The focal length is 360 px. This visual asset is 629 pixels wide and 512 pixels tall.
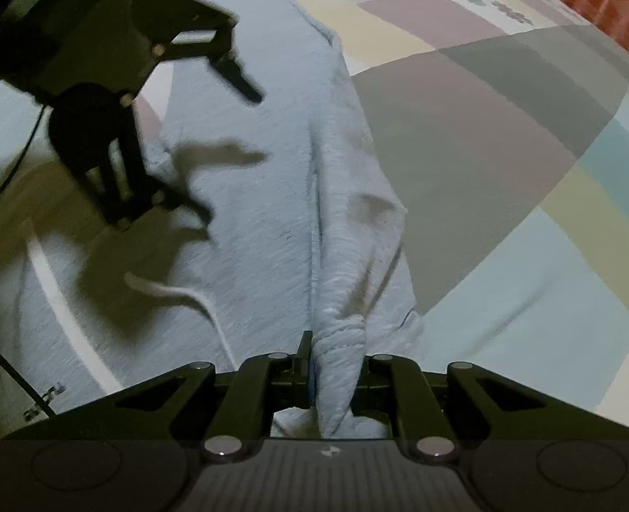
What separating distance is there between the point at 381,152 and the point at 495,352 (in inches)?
7.15

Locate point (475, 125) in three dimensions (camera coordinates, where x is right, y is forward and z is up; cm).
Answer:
(16.0, 31.8, 13.2)

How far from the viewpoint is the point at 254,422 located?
0.065 m

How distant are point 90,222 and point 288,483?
0.260 metres

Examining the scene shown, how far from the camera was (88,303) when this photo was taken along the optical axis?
20.8 centimetres

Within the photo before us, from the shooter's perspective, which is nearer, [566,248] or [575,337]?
[575,337]

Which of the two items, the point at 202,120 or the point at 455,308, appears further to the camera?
the point at 202,120

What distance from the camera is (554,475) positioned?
0.132ft

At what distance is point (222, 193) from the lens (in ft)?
0.764

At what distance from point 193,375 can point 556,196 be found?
0.337 meters

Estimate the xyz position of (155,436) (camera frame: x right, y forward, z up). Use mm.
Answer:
(-30, 57, -34)

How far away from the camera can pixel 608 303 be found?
230 mm

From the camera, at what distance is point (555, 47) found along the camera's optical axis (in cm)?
47.1

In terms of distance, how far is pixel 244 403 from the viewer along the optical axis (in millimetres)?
73

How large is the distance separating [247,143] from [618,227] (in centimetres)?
36.4

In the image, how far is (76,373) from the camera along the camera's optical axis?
185 millimetres

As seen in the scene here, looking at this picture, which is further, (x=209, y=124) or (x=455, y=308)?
(x=209, y=124)
